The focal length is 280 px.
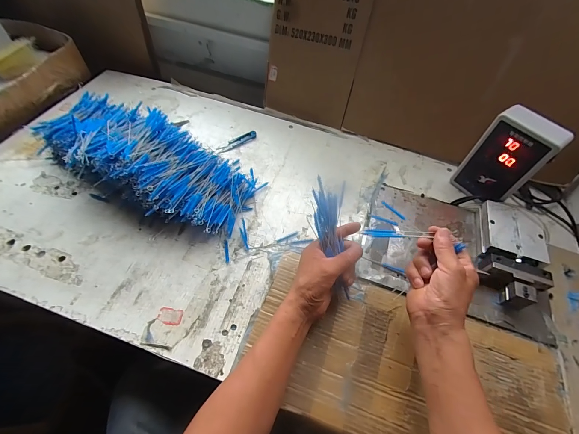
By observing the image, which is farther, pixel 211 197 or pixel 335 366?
pixel 211 197

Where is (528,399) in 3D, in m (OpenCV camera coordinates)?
(0.338, 0.258, 0.407)

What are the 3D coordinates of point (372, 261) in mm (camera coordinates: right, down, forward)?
(146, 78, 506)

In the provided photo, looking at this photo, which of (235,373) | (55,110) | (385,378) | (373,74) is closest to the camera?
(235,373)

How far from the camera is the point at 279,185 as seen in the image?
608mm

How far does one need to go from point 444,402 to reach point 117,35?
1.274 m

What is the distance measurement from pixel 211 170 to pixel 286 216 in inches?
6.63

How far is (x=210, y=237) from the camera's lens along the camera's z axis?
1.708 ft

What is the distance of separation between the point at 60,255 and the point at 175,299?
219 millimetres

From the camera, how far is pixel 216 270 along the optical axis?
19.16 inches

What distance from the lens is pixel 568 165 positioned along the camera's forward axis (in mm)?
628

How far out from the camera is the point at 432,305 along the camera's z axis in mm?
350

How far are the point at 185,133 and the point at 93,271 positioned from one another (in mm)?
293

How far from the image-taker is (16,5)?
86.0 cm

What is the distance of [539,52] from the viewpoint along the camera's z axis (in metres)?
0.561

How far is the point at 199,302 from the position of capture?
45.4 cm

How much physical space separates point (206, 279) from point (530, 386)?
512mm

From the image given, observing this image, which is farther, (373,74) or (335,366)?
(373,74)

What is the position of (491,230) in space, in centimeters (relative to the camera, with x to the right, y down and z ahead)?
(36.5, 2.4, 51.7)

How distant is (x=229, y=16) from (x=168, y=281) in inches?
26.50

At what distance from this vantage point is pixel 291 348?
15.06 inches

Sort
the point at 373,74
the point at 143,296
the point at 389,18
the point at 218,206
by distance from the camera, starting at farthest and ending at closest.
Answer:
the point at 373,74 > the point at 389,18 > the point at 218,206 > the point at 143,296

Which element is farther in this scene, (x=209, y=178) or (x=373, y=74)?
(x=373, y=74)
